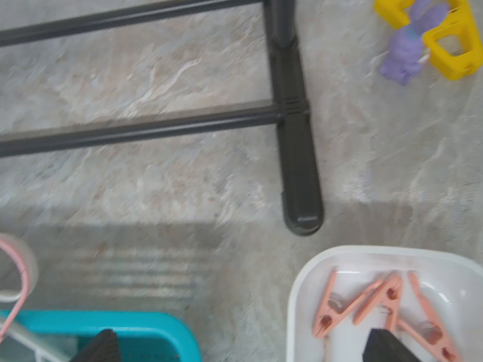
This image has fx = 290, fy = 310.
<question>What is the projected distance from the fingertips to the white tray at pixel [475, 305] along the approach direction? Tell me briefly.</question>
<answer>Roughly 108 millimetres.</answer>
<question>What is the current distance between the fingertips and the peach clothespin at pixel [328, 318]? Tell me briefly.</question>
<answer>About 209 millimetres.</answer>
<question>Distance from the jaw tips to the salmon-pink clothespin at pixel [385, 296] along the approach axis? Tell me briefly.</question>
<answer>Approximately 130 millimetres.</answer>
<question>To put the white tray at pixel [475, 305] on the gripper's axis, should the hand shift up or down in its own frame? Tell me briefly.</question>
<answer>The gripper should go down.</answer>
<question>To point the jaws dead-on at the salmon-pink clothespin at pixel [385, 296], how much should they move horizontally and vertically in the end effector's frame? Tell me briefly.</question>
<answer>Move 130 millimetres to the right and 123 millimetres down.</answer>
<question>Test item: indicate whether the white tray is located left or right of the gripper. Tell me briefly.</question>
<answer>That's right.</answer>
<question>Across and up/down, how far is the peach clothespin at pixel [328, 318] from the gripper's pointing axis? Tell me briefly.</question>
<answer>It's 80 millimetres to the right and 146 millimetres down.</answer>
